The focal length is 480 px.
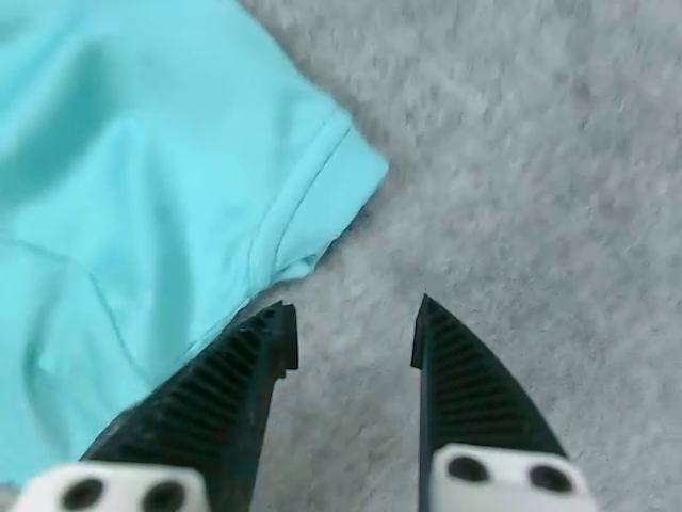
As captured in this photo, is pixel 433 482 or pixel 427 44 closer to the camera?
pixel 433 482

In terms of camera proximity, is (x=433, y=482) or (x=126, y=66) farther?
(x=126, y=66)

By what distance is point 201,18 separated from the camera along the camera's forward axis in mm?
159

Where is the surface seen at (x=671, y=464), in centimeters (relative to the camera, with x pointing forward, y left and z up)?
(26.2, -18.4, -11.7)

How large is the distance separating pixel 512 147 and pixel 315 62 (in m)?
0.083

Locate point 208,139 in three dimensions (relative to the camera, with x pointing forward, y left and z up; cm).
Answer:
(17.4, 4.6, 4.0)

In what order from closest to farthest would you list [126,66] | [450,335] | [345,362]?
[450,335]
[126,66]
[345,362]

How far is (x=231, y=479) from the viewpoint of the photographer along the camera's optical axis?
79 mm

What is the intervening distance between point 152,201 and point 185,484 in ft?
0.416

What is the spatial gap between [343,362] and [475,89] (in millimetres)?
123

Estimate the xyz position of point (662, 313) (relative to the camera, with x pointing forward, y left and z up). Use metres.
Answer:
(0.228, -0.154, -0.029)

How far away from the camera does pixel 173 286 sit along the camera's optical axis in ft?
0.624

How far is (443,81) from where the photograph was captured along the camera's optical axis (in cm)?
18.0

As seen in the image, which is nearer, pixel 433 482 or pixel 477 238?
pixel 433 482

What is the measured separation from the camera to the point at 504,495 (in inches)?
2.85

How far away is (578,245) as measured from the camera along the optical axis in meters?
0.210

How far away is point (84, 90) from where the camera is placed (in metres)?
0.164

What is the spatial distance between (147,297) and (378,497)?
0.487ft

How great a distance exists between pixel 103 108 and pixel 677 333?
26.7 centimetres

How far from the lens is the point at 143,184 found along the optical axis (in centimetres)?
17.6

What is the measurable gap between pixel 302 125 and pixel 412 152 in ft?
0.145

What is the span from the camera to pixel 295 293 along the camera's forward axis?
0.651 ft

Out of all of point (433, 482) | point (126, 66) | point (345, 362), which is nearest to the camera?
point (433, 482)
